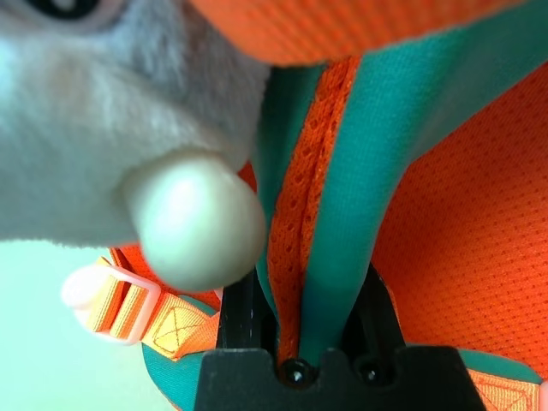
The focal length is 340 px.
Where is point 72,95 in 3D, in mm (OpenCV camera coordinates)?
(-25, -14, 42)

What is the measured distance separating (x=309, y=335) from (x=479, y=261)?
7.3 centimetres

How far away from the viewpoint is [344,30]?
40 mm

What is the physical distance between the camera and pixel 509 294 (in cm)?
11.3

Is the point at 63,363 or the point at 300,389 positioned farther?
the point at 63,363

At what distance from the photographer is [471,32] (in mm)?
46

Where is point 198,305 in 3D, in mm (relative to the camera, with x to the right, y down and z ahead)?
(-28, 39, 132)

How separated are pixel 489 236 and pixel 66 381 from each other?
22.1 centimetres

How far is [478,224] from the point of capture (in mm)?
118

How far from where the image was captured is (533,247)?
0.111 m

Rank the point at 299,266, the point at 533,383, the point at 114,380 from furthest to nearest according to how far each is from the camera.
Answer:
the point at 114,380, the point at 533,383, the point at 299,266

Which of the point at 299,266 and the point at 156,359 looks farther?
the point at 156,359

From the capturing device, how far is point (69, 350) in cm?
19.9

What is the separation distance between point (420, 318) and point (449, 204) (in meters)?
0.044

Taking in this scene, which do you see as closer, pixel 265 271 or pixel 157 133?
pixel 157 133

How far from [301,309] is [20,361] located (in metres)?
0.203

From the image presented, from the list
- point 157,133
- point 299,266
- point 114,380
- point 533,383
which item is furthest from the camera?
point 114,380

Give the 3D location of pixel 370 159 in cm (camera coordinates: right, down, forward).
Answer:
(1.7, -0.8, 5.6)

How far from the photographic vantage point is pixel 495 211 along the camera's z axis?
0.378 ft

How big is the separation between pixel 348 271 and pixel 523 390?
0.089 metres

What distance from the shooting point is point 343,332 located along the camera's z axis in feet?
0.278

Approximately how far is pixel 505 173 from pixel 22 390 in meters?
0.254

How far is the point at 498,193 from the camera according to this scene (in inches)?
4.51
